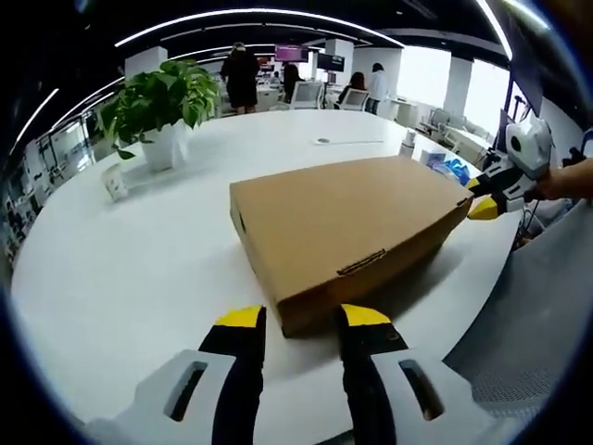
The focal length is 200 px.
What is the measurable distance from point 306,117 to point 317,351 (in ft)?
3.132

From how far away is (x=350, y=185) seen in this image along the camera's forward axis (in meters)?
0.196

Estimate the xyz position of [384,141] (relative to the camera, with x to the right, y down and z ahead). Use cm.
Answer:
(31.5, -30.7, 66.5)

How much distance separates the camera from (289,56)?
2455mm

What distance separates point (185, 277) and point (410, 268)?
0.307 meters

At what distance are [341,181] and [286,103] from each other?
8.813 ft

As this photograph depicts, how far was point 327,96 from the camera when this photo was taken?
3.105m

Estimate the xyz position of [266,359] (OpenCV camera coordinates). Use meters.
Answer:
(-0.037, 0.137, 0.156)

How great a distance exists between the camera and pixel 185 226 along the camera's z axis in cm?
28.4

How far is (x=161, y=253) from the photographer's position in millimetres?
239

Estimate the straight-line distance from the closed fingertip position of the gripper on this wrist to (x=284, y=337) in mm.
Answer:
88

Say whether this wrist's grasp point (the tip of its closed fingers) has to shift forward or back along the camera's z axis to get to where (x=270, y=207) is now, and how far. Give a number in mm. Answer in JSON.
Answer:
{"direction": "forward", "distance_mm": 42}

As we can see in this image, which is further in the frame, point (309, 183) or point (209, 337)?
point (309, 183)

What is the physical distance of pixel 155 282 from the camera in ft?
0.664

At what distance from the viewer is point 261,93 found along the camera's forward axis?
257.3cm

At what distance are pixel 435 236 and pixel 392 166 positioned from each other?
0.115m

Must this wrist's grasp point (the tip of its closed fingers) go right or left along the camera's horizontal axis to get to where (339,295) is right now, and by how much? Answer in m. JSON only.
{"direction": "right", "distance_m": 0.028}

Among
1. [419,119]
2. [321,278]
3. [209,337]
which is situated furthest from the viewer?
[419,119]

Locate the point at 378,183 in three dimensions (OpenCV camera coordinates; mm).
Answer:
(84, -42, 205)

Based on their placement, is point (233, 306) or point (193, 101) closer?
point (233, 306)

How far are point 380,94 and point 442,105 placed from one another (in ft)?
7.264

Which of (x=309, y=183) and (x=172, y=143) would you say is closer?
(x=309, y=183)

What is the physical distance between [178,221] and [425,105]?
19.252 ft

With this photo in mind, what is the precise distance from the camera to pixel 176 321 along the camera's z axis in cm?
17.0

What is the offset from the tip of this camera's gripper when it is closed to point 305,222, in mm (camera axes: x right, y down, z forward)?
(4, -49, 28)

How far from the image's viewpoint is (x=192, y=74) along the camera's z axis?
364mm

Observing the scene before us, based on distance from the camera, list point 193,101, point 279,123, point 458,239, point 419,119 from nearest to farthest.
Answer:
point 458,239 → point 193,101 → point 279,123 → point 419,119
